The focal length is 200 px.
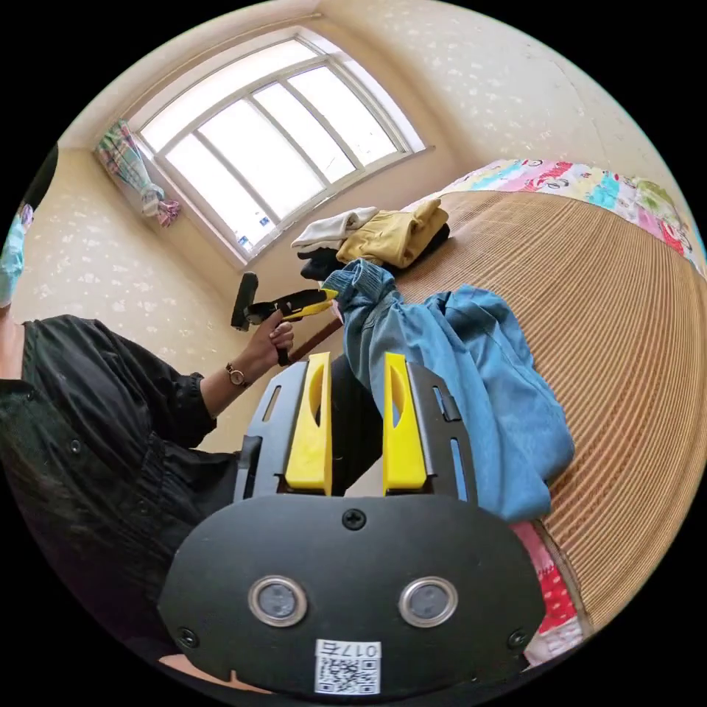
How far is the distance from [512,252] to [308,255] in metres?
0.630

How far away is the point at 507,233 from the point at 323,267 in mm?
557

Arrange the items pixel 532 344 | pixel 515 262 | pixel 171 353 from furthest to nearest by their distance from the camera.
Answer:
1. pixel 171 353
2. pixel 515 262
3. pixel 532 344

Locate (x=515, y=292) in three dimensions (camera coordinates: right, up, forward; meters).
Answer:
(0.275, 0.119, 0.277)

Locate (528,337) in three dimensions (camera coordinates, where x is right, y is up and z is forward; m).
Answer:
(0.243, 0.034, 0.225)

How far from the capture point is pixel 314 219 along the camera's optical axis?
1.276m

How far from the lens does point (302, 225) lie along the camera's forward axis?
50.42 inches

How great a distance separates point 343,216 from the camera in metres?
0.570

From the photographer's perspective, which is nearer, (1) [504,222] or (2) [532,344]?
(2) [532,344]

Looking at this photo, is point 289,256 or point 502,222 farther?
point 289,256

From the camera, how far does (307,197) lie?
1243mm

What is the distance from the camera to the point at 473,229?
1.510 ft

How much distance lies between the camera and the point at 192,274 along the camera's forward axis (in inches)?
42.97

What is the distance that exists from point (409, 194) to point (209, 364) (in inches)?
71.12

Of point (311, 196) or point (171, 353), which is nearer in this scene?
point (171, 353)

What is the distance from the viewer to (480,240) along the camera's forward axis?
1.351 feet

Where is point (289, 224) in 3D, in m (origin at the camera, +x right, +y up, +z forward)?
(-0.483, 1.016, 1.276)

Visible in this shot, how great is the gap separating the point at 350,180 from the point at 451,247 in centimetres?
130.9

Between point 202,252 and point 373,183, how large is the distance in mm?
1352

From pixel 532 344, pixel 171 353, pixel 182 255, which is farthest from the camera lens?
pixel 182 255

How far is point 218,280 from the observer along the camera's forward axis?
126.1cm

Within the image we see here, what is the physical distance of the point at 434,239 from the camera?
1.571ft

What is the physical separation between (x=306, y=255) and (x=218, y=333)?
79.8 centimetres
